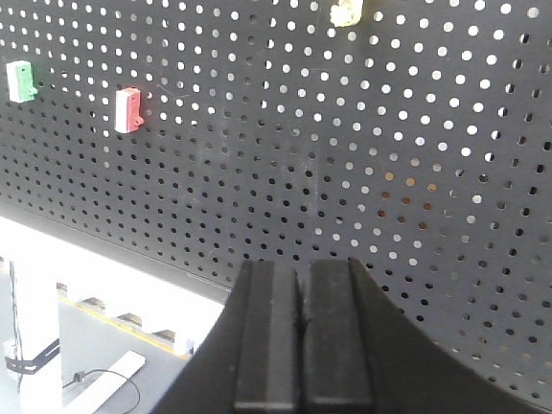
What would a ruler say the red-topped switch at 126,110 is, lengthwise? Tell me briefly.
close to 0.040 m

